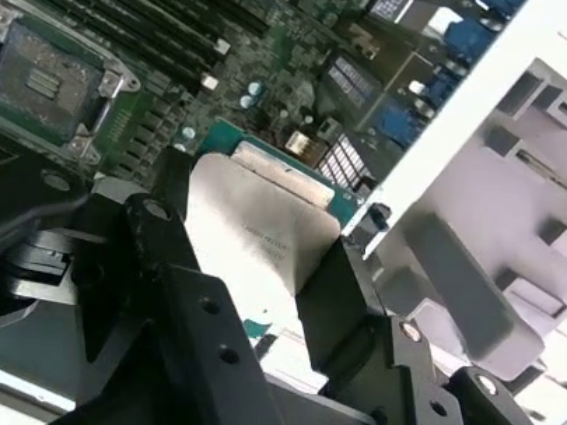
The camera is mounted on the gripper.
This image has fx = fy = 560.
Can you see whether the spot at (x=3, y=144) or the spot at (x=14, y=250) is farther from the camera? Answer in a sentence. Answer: As for the spot at (x=3, y=144) and the spot at (x=14, y=250), the farther away is the spot at (x=3, y=144).
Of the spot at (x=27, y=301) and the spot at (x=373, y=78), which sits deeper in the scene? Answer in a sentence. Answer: Of the spot at (x=27, y=301) and the spot at (x=373, y=78), the one sitting further away is the spot at (x=373, y=78).
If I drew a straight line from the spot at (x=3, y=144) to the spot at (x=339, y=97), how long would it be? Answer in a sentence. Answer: distance from the spot at (x=3, y=144) to the spot at (x=339, y=97) is roughly 21.7 centimeters
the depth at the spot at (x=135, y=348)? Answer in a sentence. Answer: The spot at (x=135, y=348) appears at a camera distance of 9.2 centimeters.
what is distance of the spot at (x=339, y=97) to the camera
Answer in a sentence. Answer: The camera sees the spot at (x=339, y=97) at a depth of 29.9 centimeters.
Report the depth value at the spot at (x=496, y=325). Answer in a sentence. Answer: Measured from the camera, the spot at (x=496, y=325) is 30.6 centimeters away.
